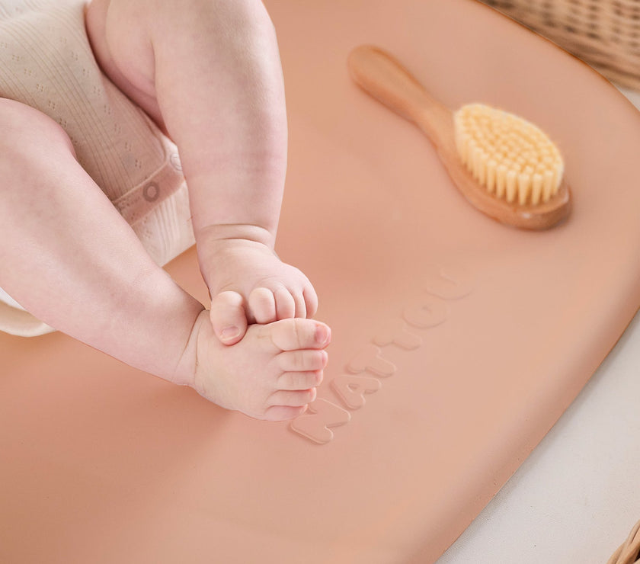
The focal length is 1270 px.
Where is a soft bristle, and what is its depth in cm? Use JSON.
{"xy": [507, 155], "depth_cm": 62.7}
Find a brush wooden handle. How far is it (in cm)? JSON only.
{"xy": [443, 138], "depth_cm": 65.9}
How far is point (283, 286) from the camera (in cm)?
50.0
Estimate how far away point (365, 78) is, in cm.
69.5
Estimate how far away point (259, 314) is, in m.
0.49
